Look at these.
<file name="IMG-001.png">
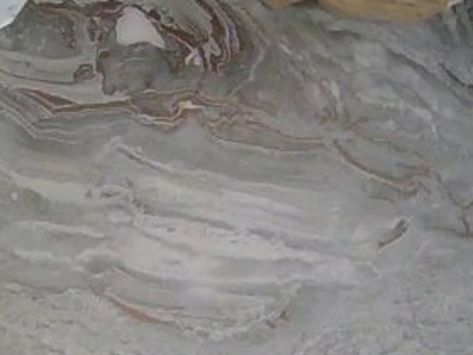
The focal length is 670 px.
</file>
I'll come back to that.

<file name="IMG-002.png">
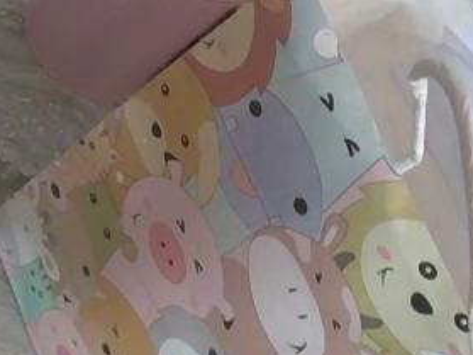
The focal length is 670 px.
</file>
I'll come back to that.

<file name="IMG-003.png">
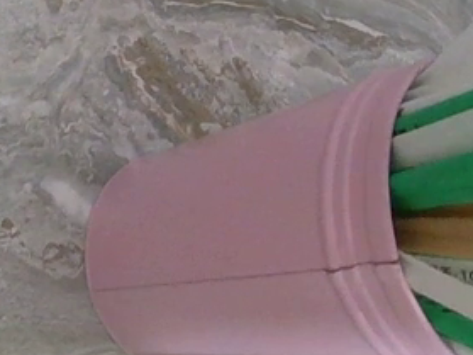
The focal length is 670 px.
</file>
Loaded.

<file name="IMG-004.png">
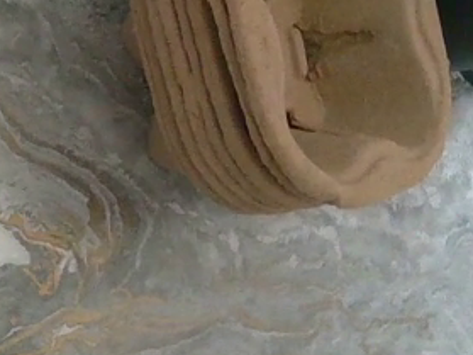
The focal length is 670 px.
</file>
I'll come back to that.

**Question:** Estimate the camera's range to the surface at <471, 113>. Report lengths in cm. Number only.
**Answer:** 43

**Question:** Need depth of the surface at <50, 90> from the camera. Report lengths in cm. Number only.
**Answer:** 23

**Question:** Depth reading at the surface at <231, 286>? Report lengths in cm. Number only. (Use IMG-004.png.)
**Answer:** 28

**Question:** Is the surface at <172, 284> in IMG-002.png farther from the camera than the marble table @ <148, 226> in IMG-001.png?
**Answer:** Yes.

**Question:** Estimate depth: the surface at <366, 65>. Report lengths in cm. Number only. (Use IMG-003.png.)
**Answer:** 47

